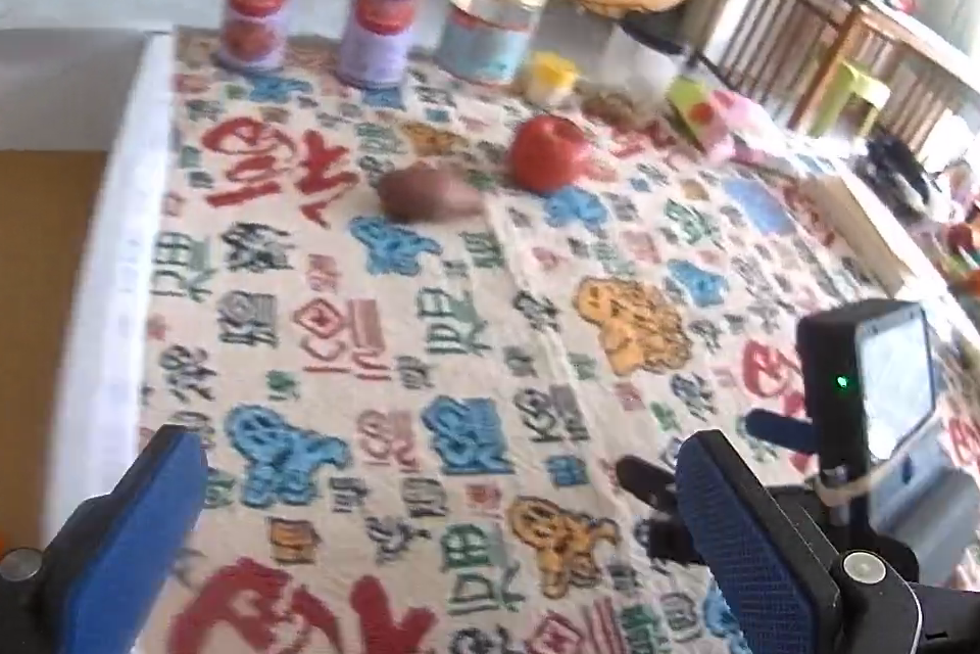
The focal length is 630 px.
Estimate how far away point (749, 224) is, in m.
0.583
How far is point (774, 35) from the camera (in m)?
2.059
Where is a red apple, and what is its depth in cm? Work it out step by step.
Pixel: (549, 152)
Opposite edges: (513, 141), (582, 168)
Apparent size = √((582 − 513)² + (168 − 141)²) = 74 px
Physical size ≈ 5.9 cm
Distance = focal length × physical size ÷ apparent size = 630 × 5.9 ÷ 74 = 50.2 cm
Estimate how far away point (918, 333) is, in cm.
18.2
